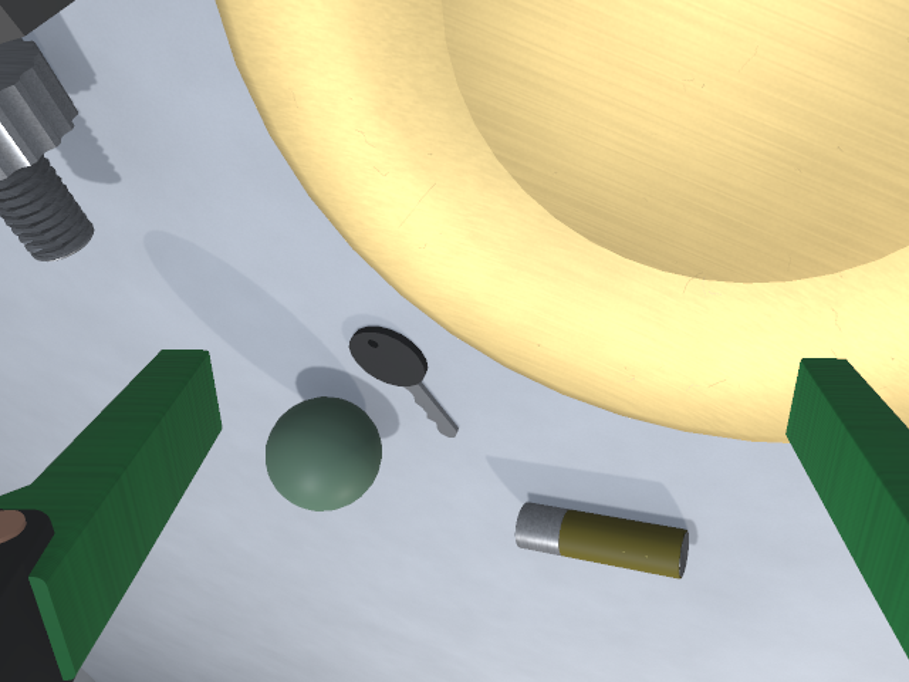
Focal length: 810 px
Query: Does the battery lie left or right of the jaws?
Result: right
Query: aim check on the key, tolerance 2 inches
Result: no
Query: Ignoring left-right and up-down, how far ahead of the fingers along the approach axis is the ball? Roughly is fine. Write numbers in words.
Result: five inches
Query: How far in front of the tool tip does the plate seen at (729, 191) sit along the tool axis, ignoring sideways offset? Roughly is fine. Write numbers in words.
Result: three inches
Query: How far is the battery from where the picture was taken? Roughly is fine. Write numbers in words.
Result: twelve inches
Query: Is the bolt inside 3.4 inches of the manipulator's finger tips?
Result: no
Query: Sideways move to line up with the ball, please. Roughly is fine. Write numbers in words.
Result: three inches left
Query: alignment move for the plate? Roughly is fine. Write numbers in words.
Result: two inches right and zero inches up
